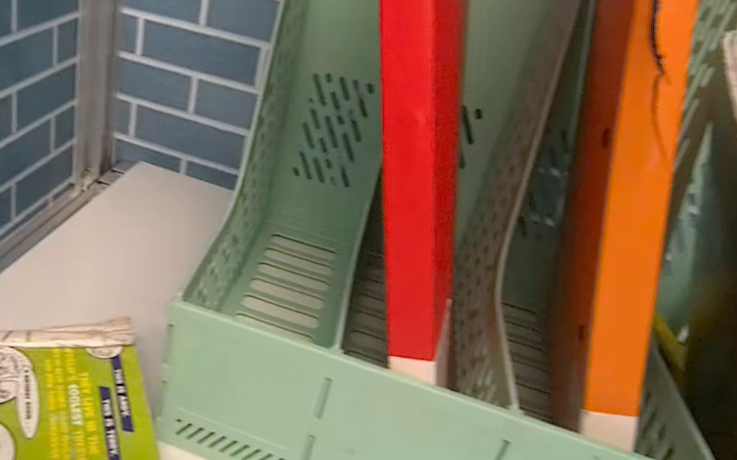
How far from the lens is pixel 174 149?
630mm

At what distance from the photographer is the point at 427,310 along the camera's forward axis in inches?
11.64

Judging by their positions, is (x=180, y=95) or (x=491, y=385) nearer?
(x=491, y=385)

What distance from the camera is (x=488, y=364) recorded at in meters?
0.369

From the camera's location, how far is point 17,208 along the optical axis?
0.529 meters

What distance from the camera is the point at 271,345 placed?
0.306 meters

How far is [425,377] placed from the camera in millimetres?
309

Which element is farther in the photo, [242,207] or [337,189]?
[337,189]

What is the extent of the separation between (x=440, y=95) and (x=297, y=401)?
0.149 metres

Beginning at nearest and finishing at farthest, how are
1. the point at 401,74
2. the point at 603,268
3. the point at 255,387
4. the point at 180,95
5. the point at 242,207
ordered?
1. the point at 401,74
2. the point at 603,268
3. the point at 255,387
4. the point at 242,207
5. the point at 180,95

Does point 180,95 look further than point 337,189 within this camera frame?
Yes

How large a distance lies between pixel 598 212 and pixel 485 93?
223 mm

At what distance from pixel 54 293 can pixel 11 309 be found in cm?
3.3

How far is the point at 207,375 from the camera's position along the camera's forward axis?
319mm

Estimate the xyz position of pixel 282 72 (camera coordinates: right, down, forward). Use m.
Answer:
(-0.063, -0.103, 0.449)

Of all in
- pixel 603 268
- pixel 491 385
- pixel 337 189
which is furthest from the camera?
pixel 337 189

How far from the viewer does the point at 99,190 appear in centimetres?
57.9

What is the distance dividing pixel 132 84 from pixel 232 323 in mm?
393

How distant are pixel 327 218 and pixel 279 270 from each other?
0.066 metres

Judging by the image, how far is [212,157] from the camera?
62.8cm

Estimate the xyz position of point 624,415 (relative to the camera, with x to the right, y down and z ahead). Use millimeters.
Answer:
(102, 73, 314)

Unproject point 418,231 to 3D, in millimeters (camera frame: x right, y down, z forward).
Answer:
(17, 1, 281)

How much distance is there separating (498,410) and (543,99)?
6.92 inches
